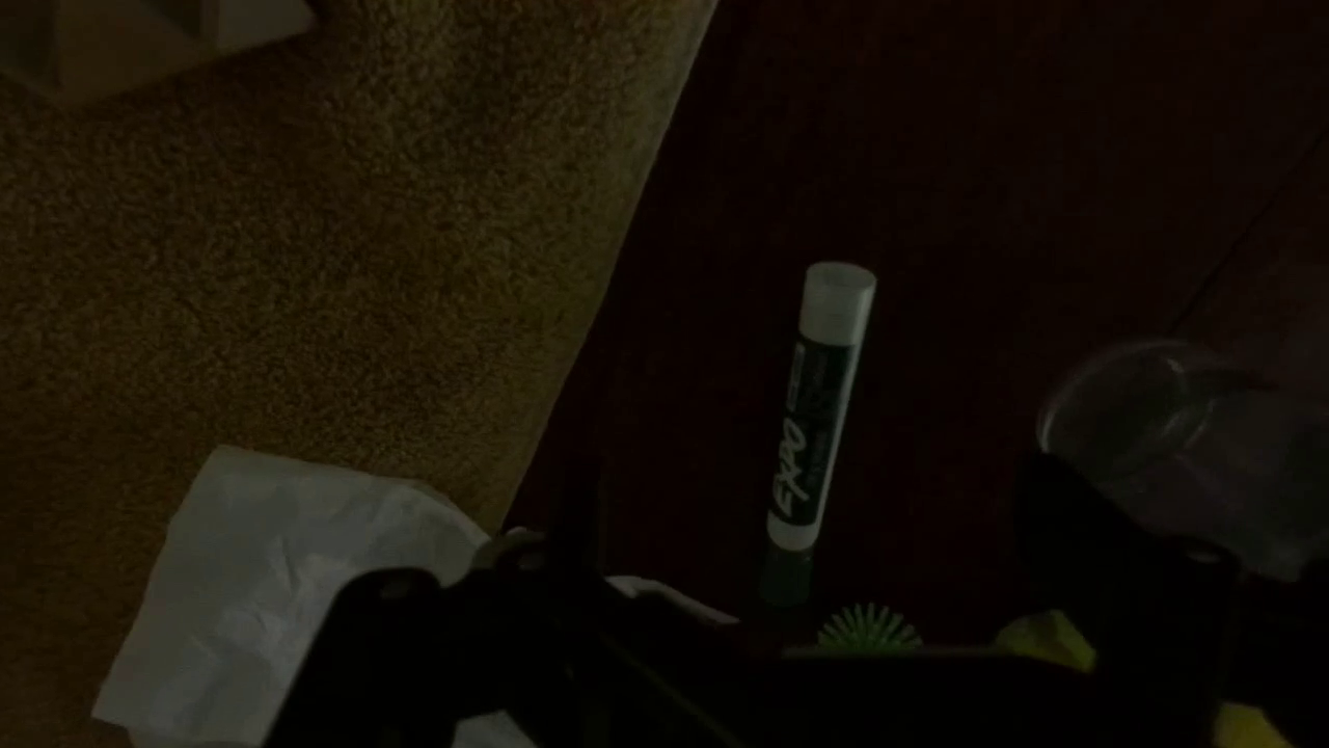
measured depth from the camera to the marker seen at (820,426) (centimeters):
21.5
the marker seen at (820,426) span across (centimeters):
1.7
